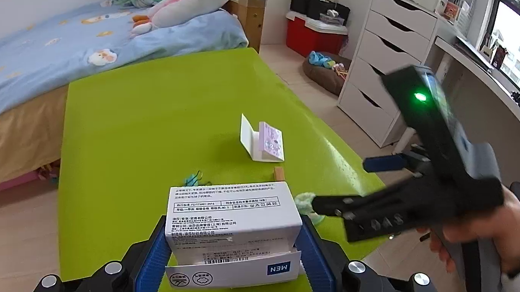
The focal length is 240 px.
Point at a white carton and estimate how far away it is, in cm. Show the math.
Location: (241, 222)
Edge pixels: (165, 227), (301, 219)
Span in pixels = √((301 − 165)² + (227 − 219)²) = 136 px
Physical span ≈ 6.4 cm
Depth = focal length × physical span ÷ span in pixels = 240 × 6.4 ÷ 136 = 11.3 cm
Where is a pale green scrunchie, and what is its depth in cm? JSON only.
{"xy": [303, 200], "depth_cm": 25.6}
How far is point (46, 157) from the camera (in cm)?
57.2
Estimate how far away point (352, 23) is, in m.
1.397
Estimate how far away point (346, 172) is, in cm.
33.5
